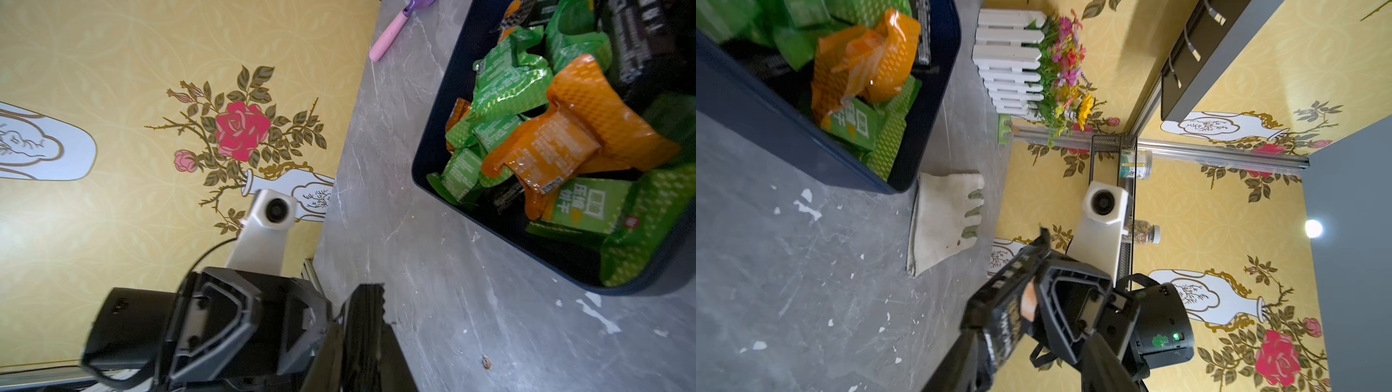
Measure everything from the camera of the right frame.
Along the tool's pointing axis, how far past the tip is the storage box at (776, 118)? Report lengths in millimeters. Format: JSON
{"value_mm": 60}

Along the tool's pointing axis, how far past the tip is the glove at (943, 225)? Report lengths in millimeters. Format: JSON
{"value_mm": 279}

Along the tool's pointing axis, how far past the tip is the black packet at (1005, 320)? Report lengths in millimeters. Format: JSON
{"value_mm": 20}

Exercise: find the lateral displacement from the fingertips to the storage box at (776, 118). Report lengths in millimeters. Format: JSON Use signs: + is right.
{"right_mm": -116}

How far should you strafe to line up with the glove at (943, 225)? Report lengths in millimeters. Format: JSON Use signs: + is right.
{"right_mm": -128}

